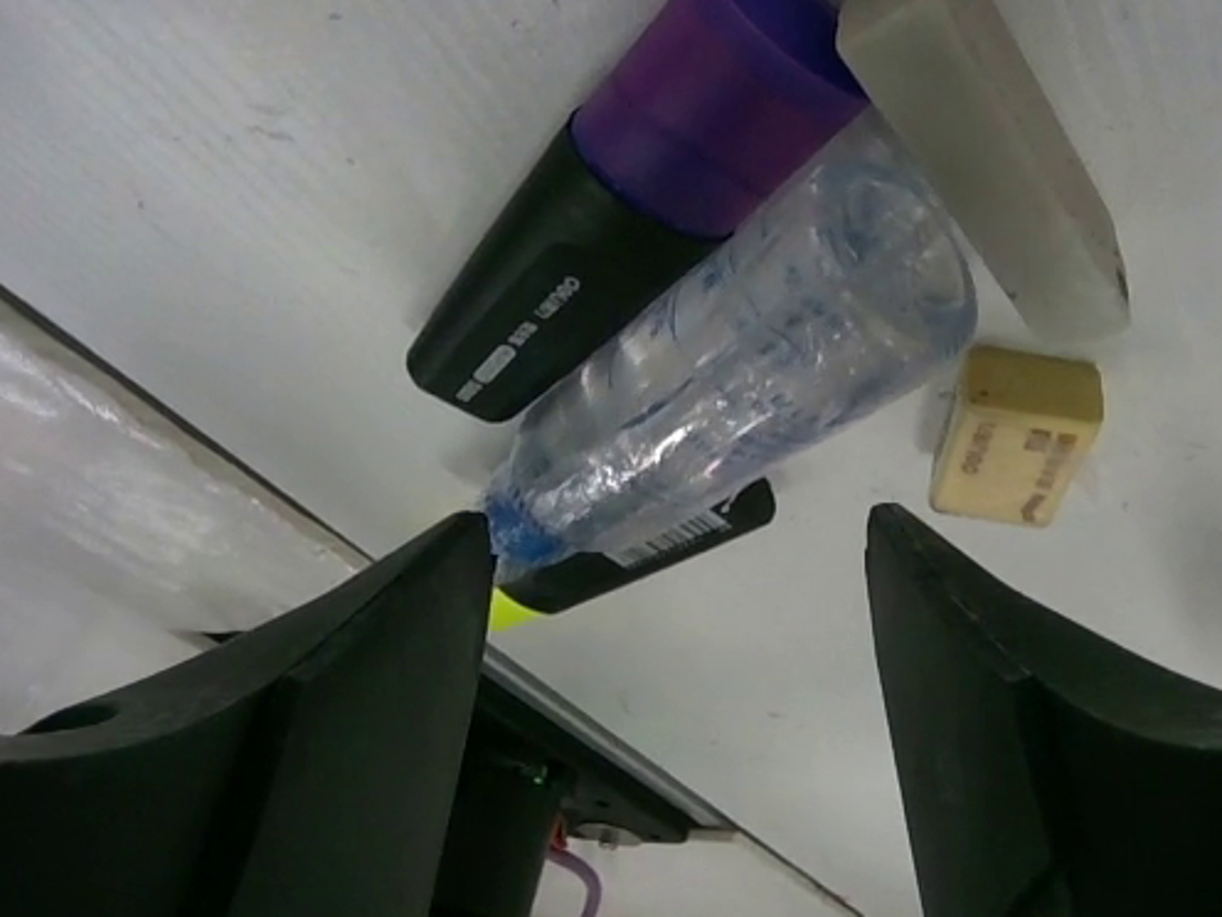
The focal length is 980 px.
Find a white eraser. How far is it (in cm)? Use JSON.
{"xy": [930, 48], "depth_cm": 10.1}
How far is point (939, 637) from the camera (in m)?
0.102
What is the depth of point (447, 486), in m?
0.235
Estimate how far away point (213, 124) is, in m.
0.157
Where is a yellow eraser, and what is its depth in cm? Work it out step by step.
Location: (1028, 412)
Edges: (948, 426), (1087, 450)
Size in the image = sqrt((1087 - 948)**2 + (450 - 426)**2) = 141 px
Physical size ~ 2.2 cm
Distance from the camera = focal length * physical size / size in the image = 980 * 2.2 / 141 = 15.3 cm
